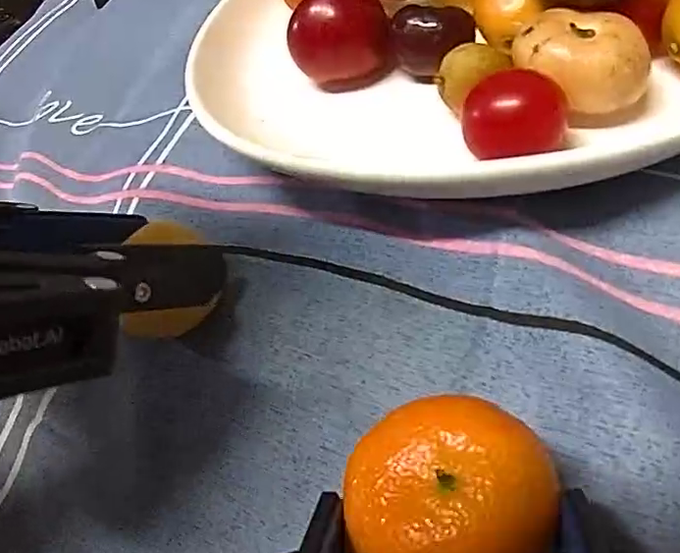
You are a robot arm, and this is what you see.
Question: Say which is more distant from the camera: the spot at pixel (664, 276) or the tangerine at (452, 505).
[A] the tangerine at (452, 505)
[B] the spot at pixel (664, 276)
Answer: [B]

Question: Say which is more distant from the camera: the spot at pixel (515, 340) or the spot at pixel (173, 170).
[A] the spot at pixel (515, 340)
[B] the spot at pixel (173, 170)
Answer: [B]

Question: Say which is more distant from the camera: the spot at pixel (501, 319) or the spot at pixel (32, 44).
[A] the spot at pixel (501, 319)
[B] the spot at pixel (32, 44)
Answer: [B]

